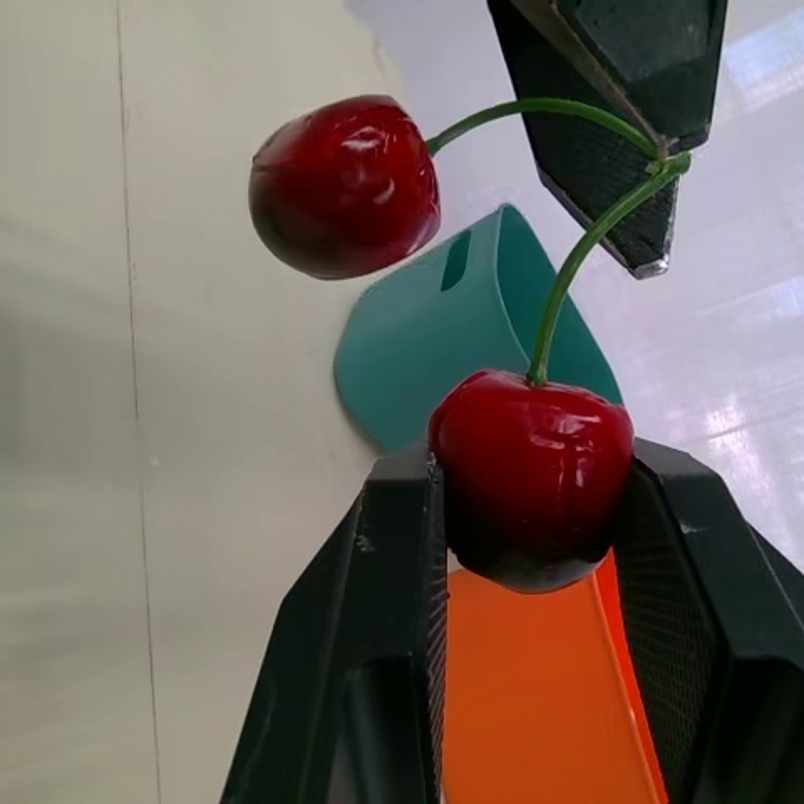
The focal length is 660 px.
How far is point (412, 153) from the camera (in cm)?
9.9
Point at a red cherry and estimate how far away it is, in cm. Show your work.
Pixel: (342, 193)
Opposite edges: (252, 221), (430, 161)
Span in the image = √((430 - 252)² + (221 - 161)²) = 188 px
Real span ≈ 2.9 cm
Depth = focal length · real span / span in the image = 660 · 2.9 / 188 = 10.2 cm
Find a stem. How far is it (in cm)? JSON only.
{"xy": [674, 166], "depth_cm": 8.4}
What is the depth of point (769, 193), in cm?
74.7
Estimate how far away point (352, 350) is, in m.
0.465
